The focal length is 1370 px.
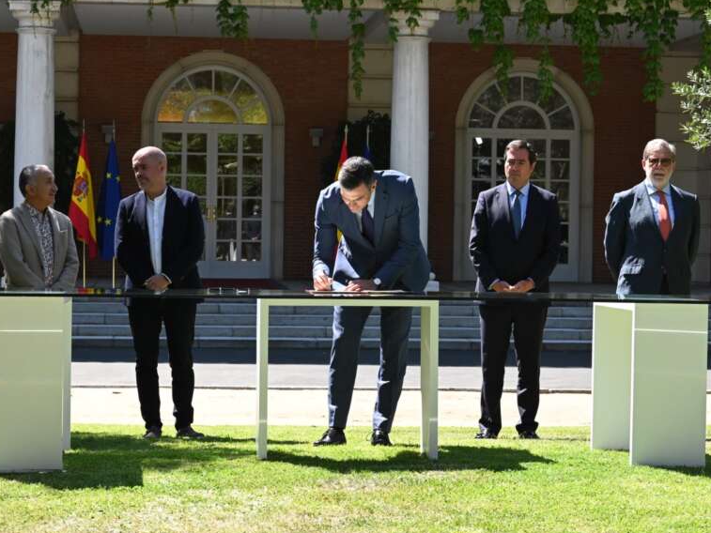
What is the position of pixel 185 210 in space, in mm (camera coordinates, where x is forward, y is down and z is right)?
(8097, -329, -1000)

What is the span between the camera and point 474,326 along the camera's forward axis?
54.8ft

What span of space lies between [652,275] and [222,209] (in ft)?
49.0

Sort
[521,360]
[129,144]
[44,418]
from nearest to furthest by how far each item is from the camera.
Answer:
[44,418], [521,360], [129,144]

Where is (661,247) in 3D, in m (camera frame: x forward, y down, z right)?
(7.91, -0.11, 1.77)

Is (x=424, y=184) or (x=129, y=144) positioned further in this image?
(x=129, y=144)

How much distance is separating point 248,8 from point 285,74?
3433mm

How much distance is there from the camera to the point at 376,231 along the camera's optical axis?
288 inches

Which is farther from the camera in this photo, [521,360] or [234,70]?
[234,70]

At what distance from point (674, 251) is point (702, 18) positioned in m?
10.8

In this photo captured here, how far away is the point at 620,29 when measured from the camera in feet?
68.7

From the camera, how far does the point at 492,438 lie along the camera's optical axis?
782 centimetres

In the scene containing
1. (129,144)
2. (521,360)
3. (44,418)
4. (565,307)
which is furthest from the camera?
(129,144)

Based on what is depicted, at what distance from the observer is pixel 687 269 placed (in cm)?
800

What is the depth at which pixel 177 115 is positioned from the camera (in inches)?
870

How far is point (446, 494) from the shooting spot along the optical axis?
5.75m

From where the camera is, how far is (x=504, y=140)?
2266 cm

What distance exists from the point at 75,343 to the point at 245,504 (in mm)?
10273

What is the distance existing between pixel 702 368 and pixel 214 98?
1648 cm

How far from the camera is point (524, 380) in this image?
8.01 metres

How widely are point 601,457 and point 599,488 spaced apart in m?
0.84

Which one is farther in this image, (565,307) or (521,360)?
(565,307)

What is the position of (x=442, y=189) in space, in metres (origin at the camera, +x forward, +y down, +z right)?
(22.55, -1.27, 1.44)
